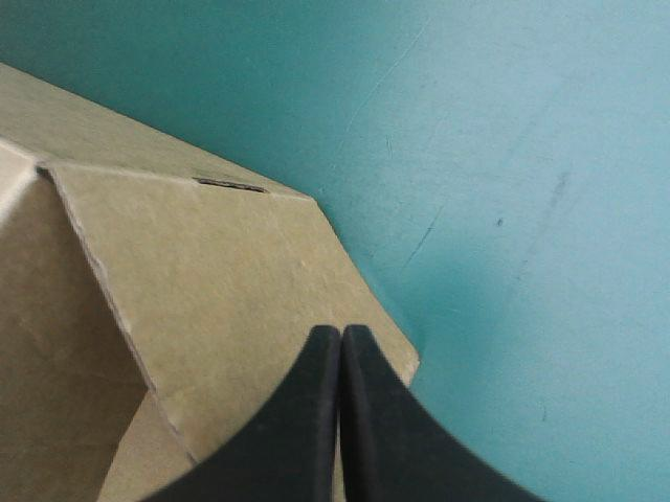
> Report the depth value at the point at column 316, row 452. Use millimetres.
~70 mm.
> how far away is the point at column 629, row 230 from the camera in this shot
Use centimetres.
~26.8 cm.
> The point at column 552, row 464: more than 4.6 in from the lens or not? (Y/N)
Y.
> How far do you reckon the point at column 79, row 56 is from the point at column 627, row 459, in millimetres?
~393 mm.
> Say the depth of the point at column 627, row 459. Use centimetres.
~26.4 cm.
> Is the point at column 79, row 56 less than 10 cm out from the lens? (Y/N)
N.
